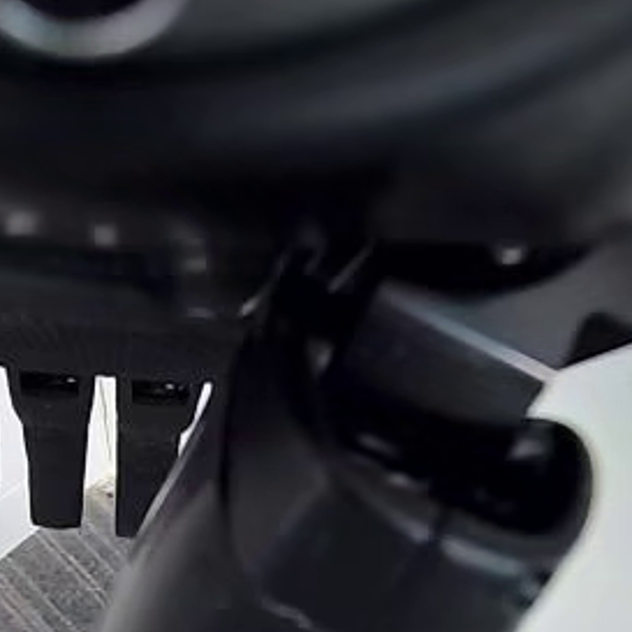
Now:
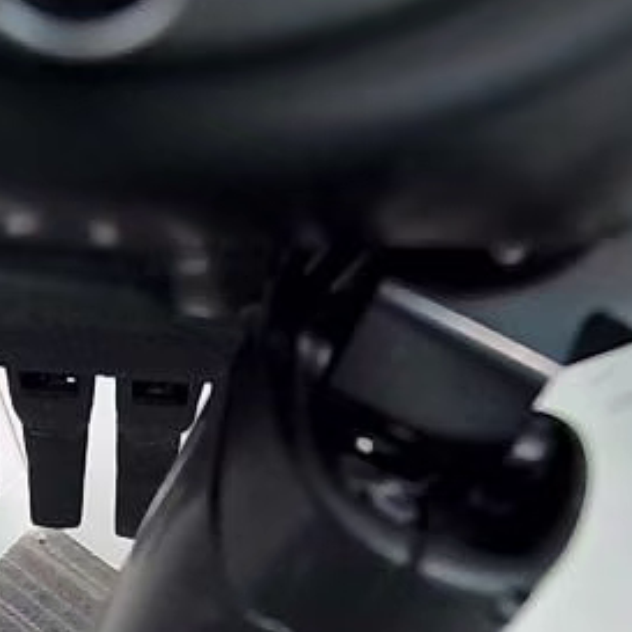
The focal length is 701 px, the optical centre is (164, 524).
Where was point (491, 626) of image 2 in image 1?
on the gripper
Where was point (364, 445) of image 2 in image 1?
on the gripper
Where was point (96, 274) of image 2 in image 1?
on the gripper
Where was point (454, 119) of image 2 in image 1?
on the gripper
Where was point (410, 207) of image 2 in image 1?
on the gripper
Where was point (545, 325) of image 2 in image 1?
on the gripper
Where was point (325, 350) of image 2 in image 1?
on the gripper
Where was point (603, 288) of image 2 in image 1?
on the gripper
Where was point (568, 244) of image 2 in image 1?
on the gripper
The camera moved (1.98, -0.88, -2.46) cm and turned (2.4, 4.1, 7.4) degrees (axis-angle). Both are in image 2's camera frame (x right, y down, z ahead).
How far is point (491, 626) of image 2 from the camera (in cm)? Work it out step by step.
In image 1: it moves with the camera, so can't triangulate
Depth ≈ 5.5 cm
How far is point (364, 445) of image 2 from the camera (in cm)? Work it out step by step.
In image 1: it moves with the camera, so can't triangulate
Depth ≈ 5.3 cm
